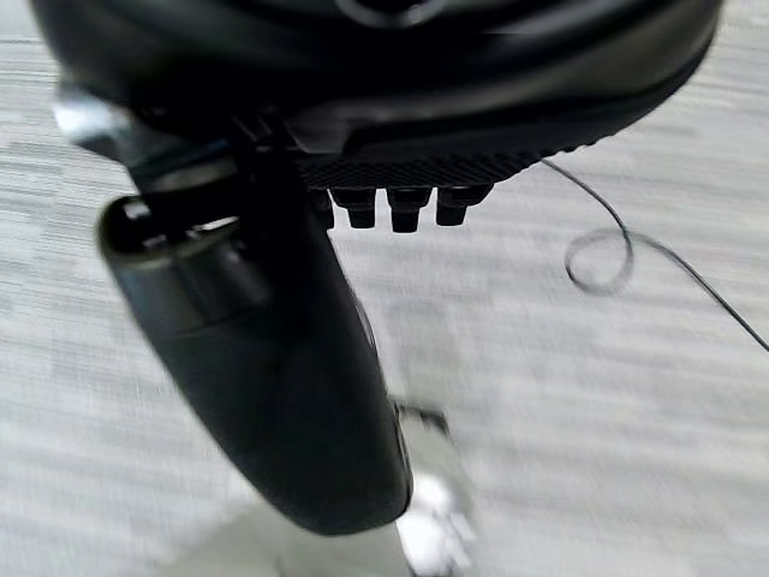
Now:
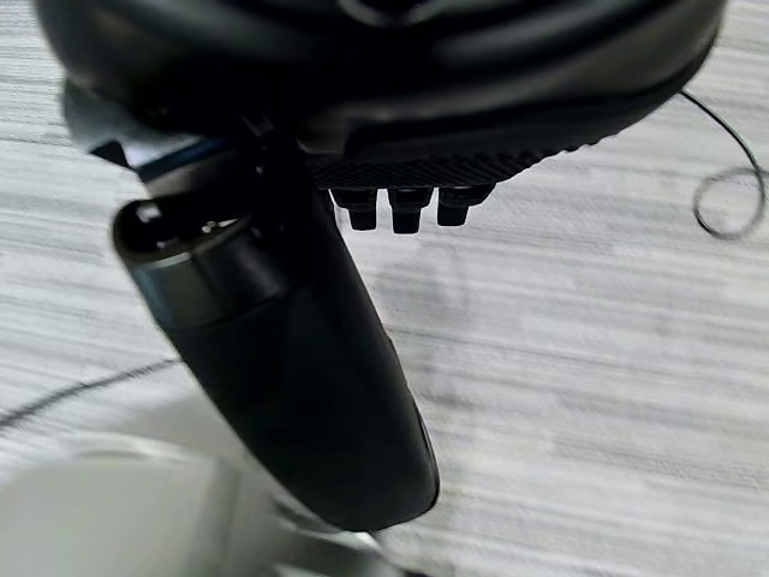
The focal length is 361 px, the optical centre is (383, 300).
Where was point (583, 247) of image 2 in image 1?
[467, 296]
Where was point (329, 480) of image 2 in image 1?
on the gripper
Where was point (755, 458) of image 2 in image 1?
[627, 503]
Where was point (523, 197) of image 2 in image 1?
[415, 250]
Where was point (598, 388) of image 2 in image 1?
[480, 432]
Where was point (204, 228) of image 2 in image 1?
on the gripper
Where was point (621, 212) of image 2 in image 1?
[502, 265]
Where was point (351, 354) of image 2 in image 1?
on the gripper
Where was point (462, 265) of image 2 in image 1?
hidden
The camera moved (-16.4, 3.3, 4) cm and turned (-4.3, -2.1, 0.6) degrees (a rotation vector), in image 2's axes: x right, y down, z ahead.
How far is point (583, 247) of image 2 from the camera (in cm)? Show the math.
Same point in image 1: (467, 296)
Lens distortion: small
Without the rotation = (467, 296) rotated by (4.3, 2.1, -0.6) degrees = (481, 268)
Disparity in x = 481 - 583 = -102 px
Pixels from centre = 481 - 383 = 98 px
Depth = (focal length × move right - pixels from centre × move ahead) / disparity = (361 × (-16.4) - 98 × 4) / (-102) = (-5920.4 - 392) / (-102) = -6312.4 / (-102) = 61.9 cm
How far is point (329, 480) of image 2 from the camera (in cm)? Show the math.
Same point in image 1: it moves with the camera, so can't triangulate
Depth by eye ≈ 8.3 cm
